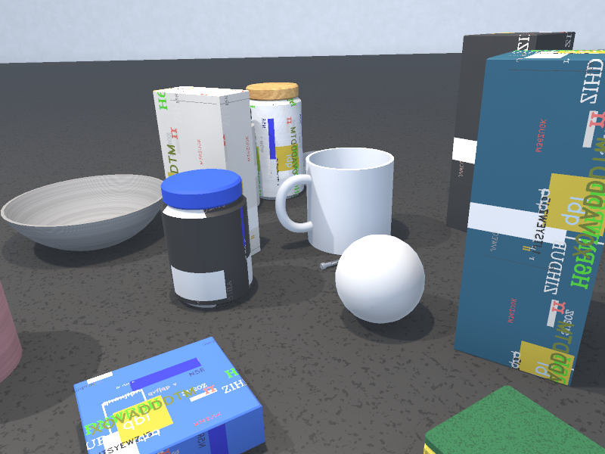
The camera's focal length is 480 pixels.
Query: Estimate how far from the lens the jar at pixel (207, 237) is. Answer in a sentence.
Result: The distance between the lens and the jar at pixel (207, 237) is 36.1 centimeters.
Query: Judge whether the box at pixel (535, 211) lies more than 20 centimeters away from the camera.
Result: Yes
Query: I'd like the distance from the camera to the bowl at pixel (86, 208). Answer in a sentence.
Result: Measured from the camera, the bowl at pixel (86, 208) is 57.8 centimeters away.
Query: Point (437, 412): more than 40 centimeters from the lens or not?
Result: No
